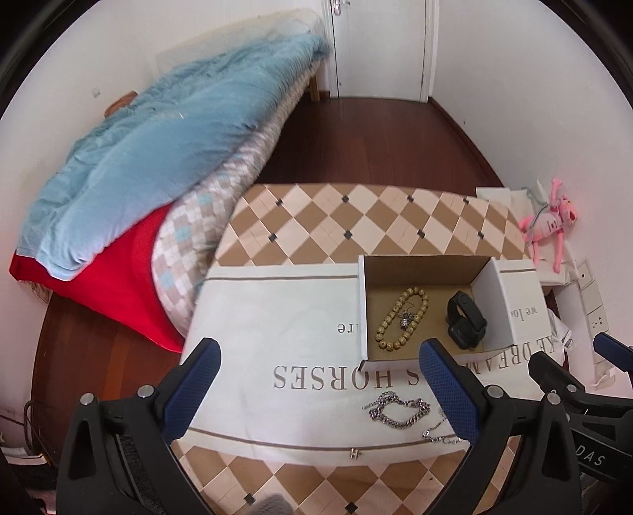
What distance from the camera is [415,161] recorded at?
1.208m

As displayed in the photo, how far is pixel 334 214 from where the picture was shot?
0.406m

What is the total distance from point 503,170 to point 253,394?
1.424 meters

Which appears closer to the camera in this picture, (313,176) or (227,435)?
(227,435)

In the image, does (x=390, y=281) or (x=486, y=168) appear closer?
(x=390, y=281)

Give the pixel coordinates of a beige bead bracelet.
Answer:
(402, 317)

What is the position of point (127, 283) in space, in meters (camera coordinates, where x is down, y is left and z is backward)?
(0.028, 0.376, -0.369)

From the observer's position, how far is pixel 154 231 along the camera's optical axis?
0.359 meters

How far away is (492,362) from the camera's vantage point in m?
0.248

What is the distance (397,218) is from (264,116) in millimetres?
469

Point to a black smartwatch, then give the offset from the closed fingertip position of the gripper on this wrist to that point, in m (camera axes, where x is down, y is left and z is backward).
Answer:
(465, 325), offset (0.036, -0.187, -0.131)

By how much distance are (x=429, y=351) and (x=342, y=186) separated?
1.304ft

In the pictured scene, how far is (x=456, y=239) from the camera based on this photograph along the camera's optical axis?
1.179ft

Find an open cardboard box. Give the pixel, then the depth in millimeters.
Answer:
(364, 302), 240 millimeters

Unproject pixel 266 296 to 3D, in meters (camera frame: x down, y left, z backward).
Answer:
(0.038, 0.072, -0.335)

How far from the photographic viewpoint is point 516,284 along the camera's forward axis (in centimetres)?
30.2

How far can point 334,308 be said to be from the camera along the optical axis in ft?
1.039

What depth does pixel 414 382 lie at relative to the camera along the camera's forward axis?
0.834 ft

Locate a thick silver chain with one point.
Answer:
[396, 410]

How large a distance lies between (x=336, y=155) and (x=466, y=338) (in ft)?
4.127

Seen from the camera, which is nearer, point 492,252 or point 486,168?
point 492,252

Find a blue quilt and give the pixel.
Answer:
[158, 139]
